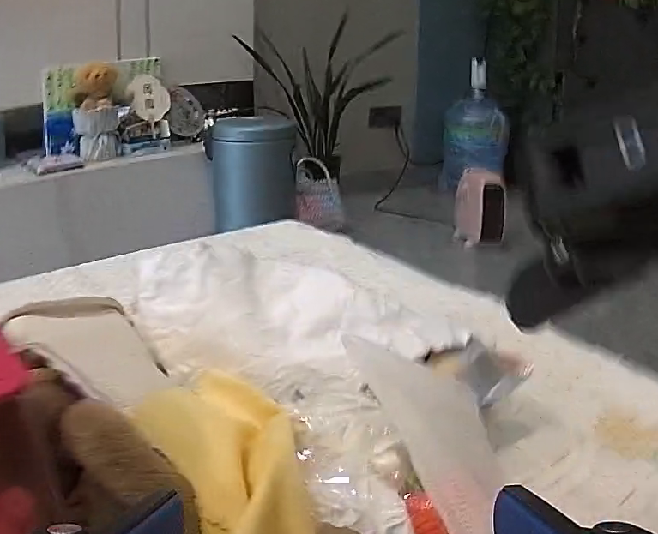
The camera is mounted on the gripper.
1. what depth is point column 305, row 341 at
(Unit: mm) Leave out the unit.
322
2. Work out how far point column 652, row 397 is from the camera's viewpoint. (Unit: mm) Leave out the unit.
371
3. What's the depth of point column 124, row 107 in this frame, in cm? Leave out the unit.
172
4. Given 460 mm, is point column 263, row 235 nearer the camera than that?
Nope.
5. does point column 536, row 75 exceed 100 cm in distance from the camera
Yep.
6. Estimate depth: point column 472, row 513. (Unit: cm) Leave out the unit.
24
